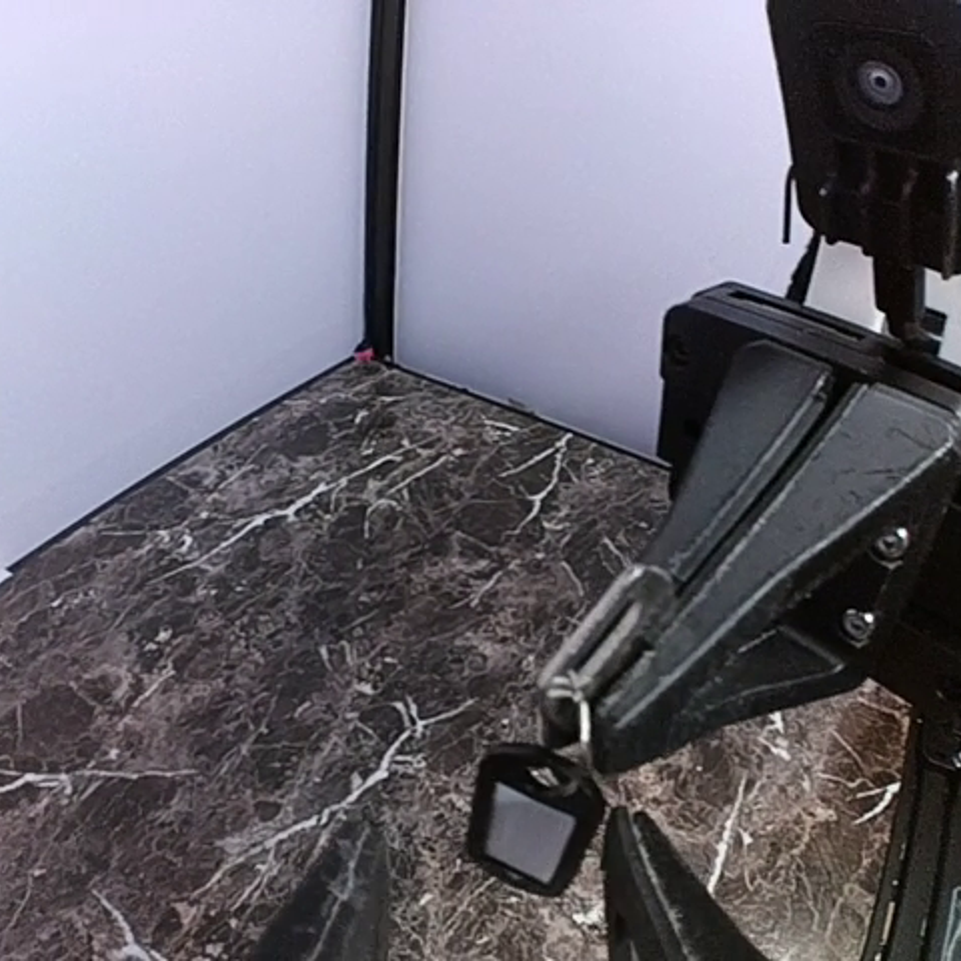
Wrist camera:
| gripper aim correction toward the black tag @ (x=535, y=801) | right by 5 millimeters / up by 6 millimeters |
